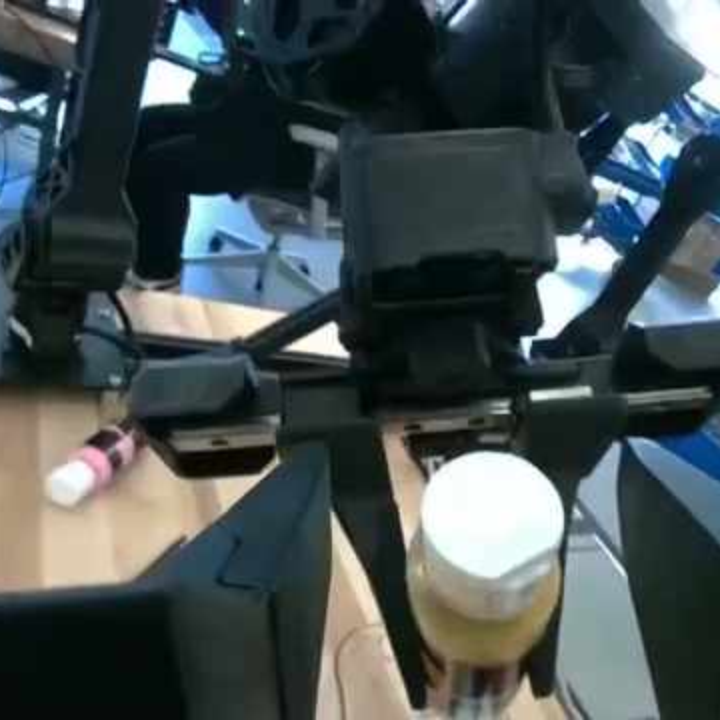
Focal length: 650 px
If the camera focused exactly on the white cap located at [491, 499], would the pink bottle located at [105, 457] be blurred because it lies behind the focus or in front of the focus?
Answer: behind the focus
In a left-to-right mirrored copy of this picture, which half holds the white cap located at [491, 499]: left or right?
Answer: left
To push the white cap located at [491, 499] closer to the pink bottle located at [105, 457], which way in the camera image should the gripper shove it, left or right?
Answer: left
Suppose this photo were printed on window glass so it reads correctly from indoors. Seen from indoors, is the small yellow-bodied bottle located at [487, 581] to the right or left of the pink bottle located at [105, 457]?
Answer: right
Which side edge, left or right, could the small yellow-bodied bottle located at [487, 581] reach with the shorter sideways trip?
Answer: right
